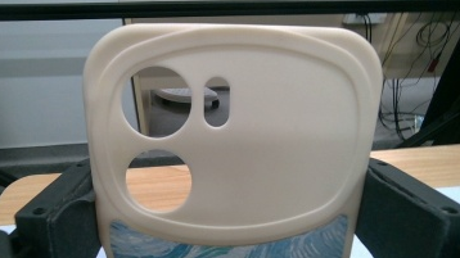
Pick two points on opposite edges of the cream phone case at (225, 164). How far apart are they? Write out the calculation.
Real span ~ 7.7 cm
Opposite edges: (91, 164), (366, 164)
Apparent span = 366 - 91 = 275 px
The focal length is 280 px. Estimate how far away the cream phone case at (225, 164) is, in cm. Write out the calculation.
Distance from the camera = focal length * real span / apparent span = 280 * 7.7 / 275 = 7.8 cm
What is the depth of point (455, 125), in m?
1.165
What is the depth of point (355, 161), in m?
0.078
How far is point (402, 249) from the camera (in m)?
0.073
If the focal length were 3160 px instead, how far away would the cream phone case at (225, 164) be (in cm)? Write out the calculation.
Distance from the camera = focal length * real span / apparent span = 3160 * 7.7 / 275 = 88.5 cm
